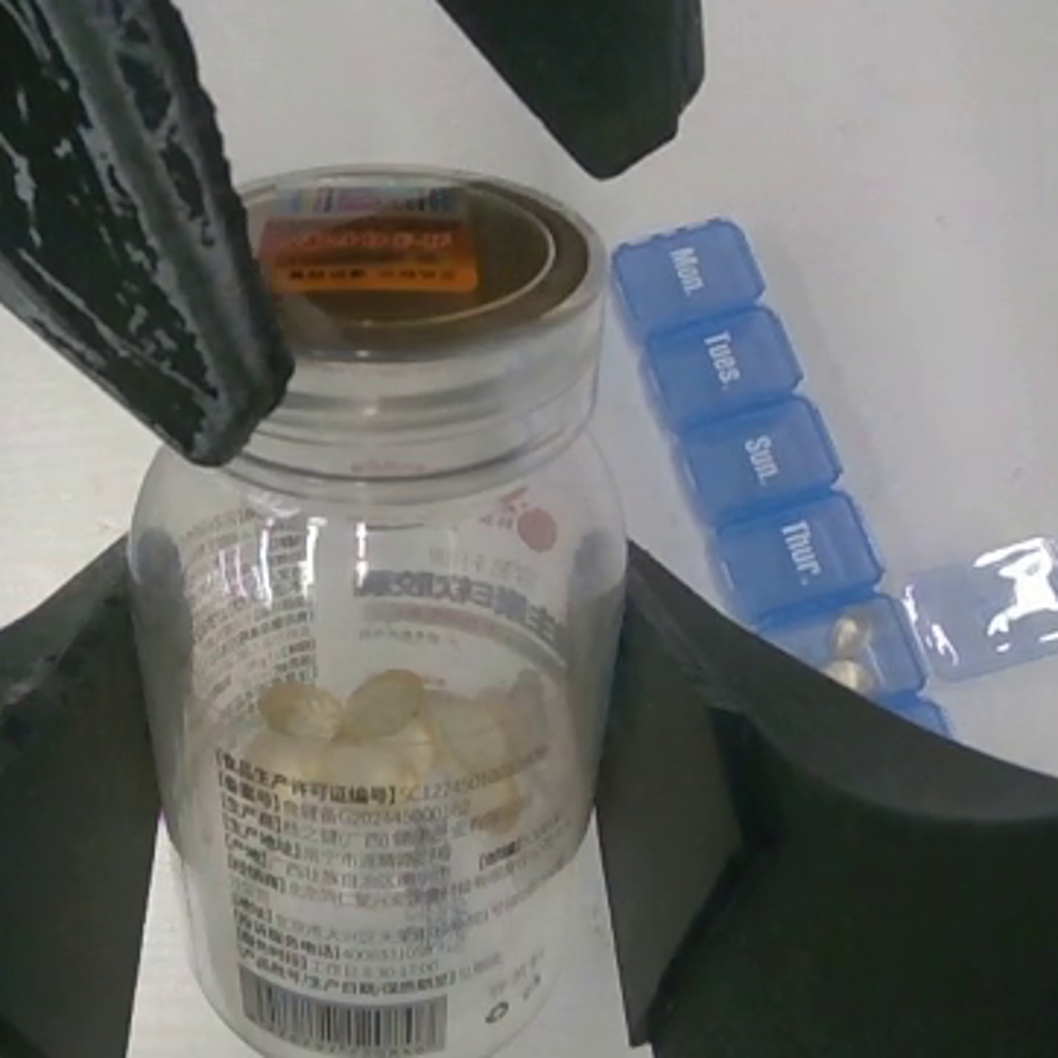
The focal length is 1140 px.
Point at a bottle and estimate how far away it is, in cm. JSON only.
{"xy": [378, 600], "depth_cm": 9.5}
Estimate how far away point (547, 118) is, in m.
0.127
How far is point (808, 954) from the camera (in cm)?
6.8
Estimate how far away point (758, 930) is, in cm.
7.7
